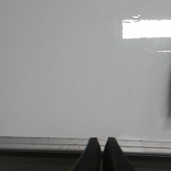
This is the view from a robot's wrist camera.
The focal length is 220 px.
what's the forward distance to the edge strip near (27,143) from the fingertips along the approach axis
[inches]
7 inches
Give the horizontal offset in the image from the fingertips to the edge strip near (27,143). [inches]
4 inches to the left
